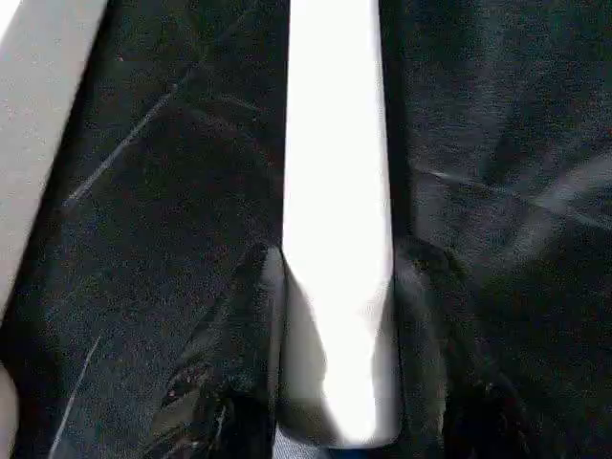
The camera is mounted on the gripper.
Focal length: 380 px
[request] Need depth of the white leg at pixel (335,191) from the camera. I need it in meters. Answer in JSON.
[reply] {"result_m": 0.103}
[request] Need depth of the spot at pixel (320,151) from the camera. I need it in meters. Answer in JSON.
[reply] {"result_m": 0.109}
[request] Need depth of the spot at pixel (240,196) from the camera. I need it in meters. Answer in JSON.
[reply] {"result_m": 0.131}
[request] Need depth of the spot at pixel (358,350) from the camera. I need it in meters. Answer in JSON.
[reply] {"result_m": 0.089}
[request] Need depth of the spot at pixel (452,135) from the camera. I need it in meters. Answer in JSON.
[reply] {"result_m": 0.122}
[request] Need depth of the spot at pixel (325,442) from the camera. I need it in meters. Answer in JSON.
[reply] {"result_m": 0.088}
